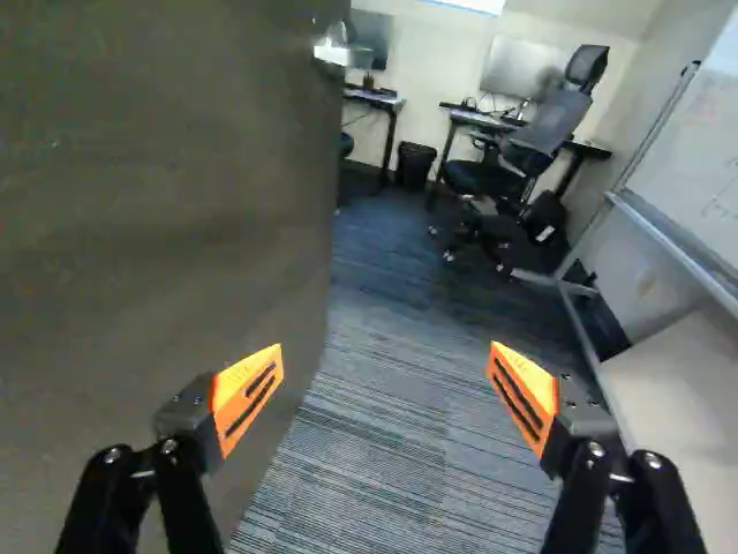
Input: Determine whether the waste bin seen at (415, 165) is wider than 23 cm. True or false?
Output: true
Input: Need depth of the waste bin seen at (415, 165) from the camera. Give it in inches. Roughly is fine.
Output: It's about 103 in away.
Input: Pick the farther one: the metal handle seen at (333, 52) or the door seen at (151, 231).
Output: The metal handle, I'd say.
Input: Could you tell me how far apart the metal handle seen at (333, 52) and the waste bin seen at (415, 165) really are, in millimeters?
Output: 2353 mm
